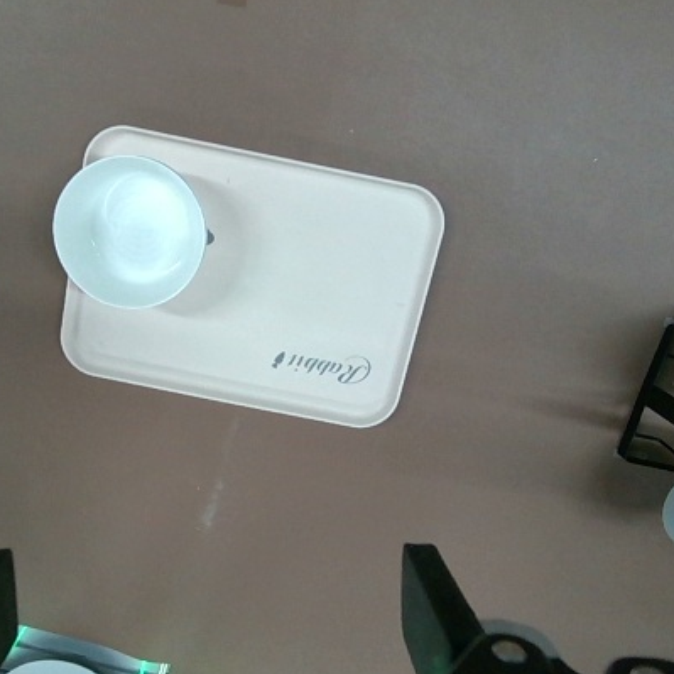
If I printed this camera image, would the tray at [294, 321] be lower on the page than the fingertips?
Nope.
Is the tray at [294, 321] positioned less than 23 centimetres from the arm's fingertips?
Nope.
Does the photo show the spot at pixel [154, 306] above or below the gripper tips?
Above.
